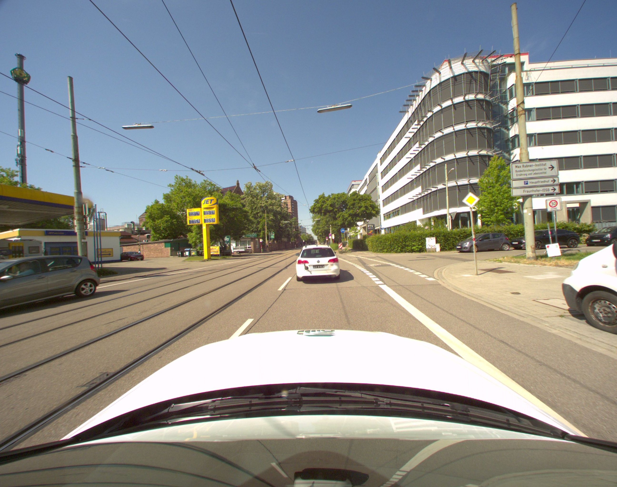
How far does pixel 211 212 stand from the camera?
29.5m

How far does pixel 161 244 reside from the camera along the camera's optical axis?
44.6m

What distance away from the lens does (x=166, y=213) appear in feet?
156

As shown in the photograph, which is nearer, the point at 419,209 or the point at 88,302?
the point at 88,302

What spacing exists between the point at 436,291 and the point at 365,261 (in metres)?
10.2

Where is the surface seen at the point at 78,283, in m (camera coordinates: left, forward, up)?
(8.25, 8.13, -1.42)

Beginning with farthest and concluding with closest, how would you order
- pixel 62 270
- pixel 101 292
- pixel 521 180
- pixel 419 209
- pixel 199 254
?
pixel 199 254 > pixel 419 209 > pixel 521 180 > pixel 101 292 > pixel 62 270

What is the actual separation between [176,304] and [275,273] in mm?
6278

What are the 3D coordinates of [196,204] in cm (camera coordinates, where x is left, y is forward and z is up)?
(2708, 5400, 861)

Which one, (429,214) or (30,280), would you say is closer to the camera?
(30,280)

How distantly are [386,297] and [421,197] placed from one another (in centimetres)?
3049

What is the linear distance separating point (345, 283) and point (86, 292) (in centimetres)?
952

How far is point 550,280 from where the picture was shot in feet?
14.6

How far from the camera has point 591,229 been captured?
145 inches

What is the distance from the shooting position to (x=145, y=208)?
156 feet

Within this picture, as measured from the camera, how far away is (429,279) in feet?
27.9

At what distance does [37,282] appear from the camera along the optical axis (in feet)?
23.1

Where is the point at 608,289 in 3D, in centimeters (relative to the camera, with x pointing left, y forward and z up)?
(-447, 349, -72)

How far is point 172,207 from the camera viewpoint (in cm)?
4715

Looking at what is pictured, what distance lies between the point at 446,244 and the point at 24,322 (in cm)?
2526

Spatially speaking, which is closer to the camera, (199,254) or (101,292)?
(101,292)

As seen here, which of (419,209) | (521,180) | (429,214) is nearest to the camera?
(521,180)

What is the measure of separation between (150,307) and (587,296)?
9326 millimetres
